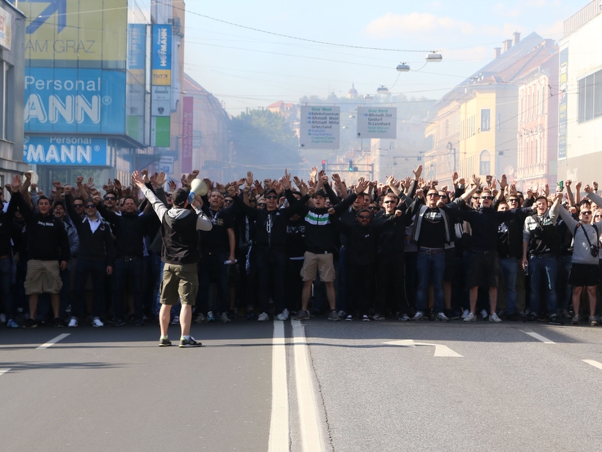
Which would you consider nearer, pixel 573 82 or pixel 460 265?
pixel 460 265

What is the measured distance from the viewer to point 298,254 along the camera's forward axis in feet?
53.4

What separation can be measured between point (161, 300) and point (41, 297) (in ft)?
10.7

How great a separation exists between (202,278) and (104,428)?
797 centimetres

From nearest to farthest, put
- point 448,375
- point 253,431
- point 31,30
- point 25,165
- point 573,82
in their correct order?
1. point 253,431
2. point 448,375
3. point 25,165
4. point 31,30
5. point 573,82

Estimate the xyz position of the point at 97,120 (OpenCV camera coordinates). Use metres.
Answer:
(-10.40, -5.38, 52.50)

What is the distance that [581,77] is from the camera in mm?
61747

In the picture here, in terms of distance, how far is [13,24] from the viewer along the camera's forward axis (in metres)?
34.3

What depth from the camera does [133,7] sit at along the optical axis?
55.9 metres

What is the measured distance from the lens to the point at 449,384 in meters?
9.54

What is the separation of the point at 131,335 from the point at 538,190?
31.2ft

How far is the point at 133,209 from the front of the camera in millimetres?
15154

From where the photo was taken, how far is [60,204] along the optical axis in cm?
1546

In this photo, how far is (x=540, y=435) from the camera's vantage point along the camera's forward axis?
7263 millimetres

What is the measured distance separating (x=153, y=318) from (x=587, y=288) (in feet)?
22.2

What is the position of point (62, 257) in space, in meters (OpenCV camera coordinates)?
(-3.52, 0.46, 15.18)

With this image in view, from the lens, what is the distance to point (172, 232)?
12687 millimetres

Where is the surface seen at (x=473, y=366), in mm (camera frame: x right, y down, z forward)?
(1814, 1471, 10779)

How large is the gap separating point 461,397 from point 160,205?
209 inches

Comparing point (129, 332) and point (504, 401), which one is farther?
point (129, 332)

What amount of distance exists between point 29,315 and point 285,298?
153 inches

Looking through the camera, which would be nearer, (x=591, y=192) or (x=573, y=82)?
(x=591, y=192)

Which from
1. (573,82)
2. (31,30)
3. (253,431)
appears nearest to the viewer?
(253,431)
